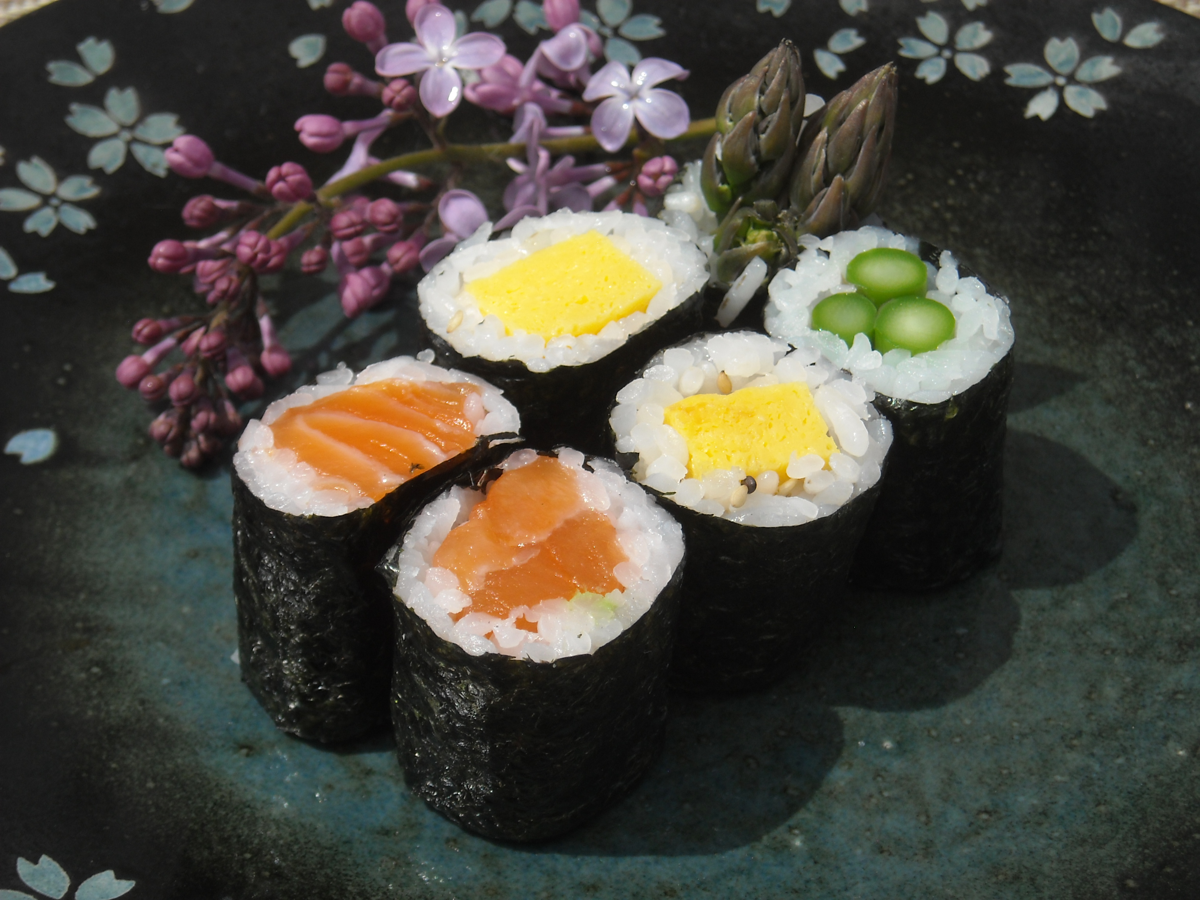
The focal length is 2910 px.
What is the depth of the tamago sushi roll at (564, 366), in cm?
36.2
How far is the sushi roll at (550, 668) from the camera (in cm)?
33.0
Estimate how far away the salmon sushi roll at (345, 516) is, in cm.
33.6
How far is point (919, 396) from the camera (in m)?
0.343
